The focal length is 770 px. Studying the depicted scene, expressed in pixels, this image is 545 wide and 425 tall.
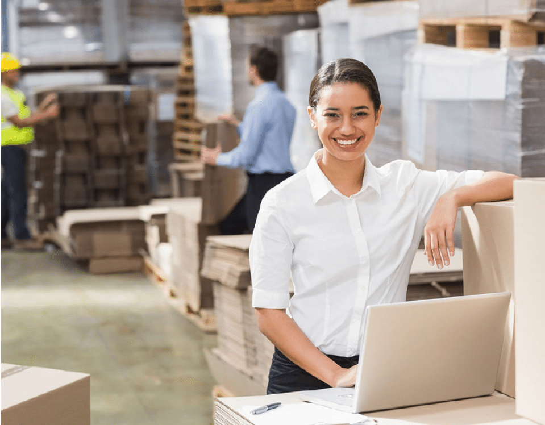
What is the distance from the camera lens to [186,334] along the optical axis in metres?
5.30

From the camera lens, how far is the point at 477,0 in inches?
124

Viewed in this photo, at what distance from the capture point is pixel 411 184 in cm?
197

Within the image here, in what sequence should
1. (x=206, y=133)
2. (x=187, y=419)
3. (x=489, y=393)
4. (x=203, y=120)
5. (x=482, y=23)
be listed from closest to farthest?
(x=489, y=393) → (x=482, y=23) → (x=187, y=419) → (x=206, y=133) → (x=203, y=120)

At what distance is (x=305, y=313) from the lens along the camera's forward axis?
1916mm

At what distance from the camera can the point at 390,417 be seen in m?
1.52

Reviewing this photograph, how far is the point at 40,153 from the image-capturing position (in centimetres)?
862

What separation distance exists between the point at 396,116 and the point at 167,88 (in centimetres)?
663

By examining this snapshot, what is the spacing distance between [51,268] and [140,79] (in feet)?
11.8

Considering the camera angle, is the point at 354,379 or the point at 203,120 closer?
the point at 354,379

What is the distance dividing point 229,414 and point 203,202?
3602 mm

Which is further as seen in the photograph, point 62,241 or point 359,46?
point 62,241

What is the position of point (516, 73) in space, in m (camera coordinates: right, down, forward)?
(0.91, -0.52, 2.88)

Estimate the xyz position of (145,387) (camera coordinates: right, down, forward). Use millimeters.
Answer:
(-706, 973, 4277)

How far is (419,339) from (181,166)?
20.7 ft

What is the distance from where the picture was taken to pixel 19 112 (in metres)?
8.12

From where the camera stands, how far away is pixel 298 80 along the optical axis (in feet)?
18.3

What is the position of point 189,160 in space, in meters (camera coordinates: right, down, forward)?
(-0.90, -0.56, 8.32)

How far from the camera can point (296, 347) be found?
184 cm

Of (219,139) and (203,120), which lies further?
(203,120)

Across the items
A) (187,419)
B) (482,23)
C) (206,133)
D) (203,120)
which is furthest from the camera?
(203,120)

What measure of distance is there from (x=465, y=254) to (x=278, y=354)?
55 centimetres

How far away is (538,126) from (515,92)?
15 centimetres
